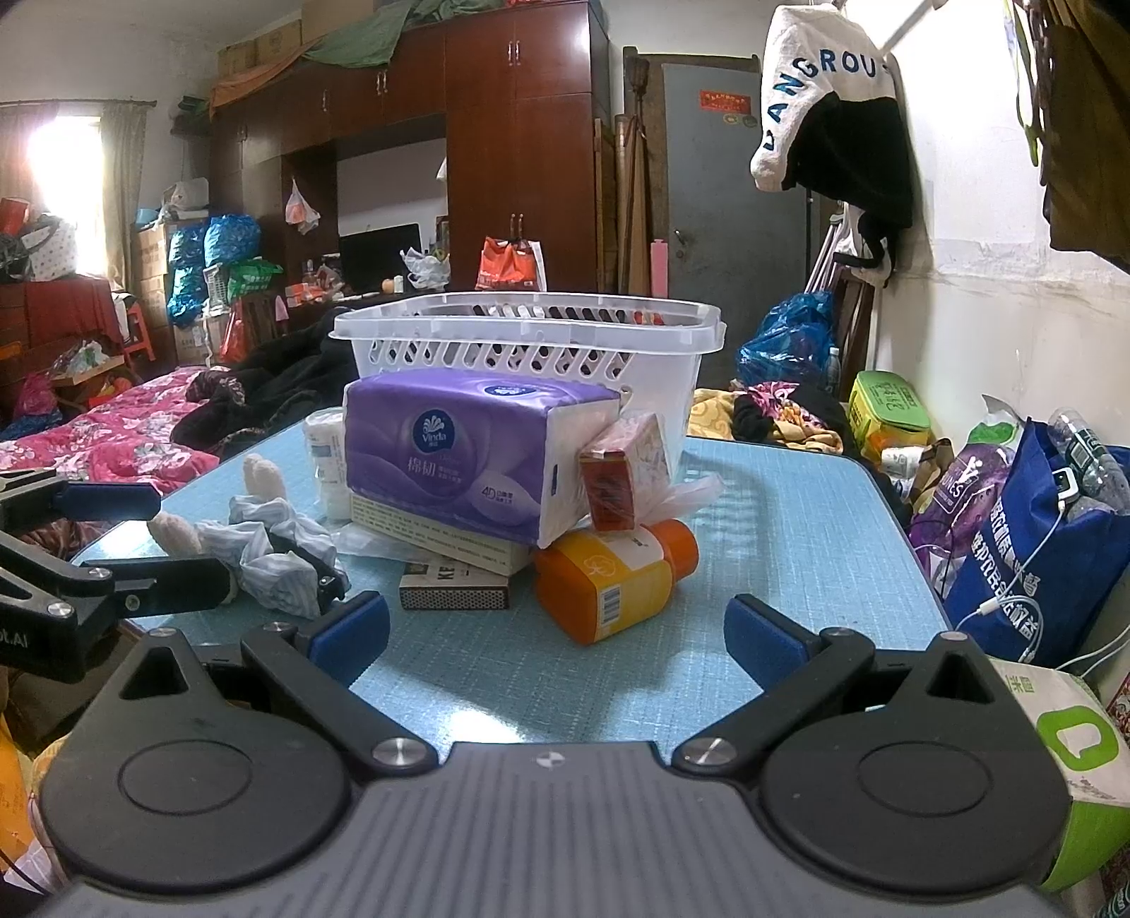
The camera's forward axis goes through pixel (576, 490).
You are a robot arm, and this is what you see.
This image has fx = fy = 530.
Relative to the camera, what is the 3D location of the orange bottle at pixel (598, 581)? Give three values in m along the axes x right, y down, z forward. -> (0.018, 0.048, 0.229)
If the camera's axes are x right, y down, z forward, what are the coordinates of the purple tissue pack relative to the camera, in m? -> (-0.035, -0.010, 0.228)
